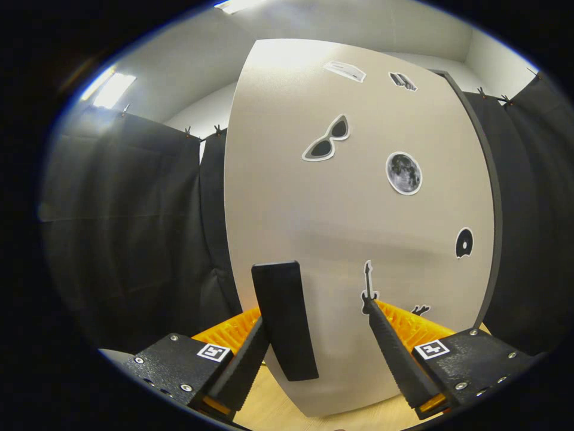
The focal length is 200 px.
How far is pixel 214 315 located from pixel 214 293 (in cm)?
16.1

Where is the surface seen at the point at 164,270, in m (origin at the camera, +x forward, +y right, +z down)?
(0.842, -0.656, 0.306)

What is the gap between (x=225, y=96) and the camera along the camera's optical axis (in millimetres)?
1317

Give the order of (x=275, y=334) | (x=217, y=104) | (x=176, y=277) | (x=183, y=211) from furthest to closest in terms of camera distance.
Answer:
(x=217, y=104), (x=183, y=211), (x=176, y=277), (x=275, y=334)

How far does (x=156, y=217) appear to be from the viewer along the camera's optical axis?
88.4cm

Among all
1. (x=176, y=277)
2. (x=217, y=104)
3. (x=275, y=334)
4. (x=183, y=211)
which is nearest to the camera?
(x=275, y=334)

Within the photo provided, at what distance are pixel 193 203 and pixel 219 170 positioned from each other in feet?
0.907

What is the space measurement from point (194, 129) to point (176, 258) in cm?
115.4

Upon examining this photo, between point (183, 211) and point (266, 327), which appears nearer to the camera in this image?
point (266, 327)

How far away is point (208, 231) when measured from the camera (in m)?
1.089

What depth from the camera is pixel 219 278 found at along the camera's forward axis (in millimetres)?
1048

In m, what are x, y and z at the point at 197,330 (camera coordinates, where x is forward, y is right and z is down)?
(0.835, -0.547, 0.713)

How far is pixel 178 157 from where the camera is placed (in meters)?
1.048

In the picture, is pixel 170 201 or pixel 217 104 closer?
pixel 170 201

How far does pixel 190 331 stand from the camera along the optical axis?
80.0cm

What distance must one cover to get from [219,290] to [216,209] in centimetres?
53.5

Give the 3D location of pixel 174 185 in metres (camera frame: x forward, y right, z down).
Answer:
(1.009, -0.674, -0.205)

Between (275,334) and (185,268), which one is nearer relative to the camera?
(275,334)

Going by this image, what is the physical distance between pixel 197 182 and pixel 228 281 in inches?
27.85

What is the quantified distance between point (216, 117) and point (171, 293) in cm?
138.9

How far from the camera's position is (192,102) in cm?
147.2

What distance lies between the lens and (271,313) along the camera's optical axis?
11.5cm

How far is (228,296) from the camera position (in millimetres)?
1028
